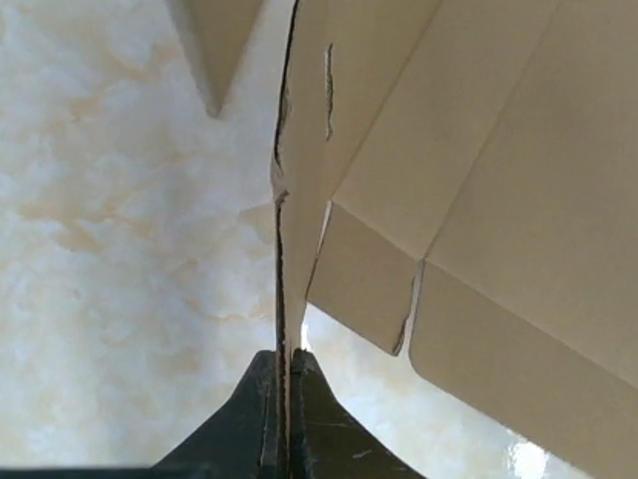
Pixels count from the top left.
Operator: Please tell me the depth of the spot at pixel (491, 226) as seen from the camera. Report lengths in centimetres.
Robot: 33.0 cm
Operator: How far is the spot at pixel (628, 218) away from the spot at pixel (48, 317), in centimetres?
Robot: 33.0 cm
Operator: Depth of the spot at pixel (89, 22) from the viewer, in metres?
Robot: 0.331 m
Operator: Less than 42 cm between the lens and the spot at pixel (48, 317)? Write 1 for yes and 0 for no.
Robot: 1
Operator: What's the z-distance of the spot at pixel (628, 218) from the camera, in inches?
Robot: 13.5 in
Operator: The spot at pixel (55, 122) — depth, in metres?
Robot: 0.330 m
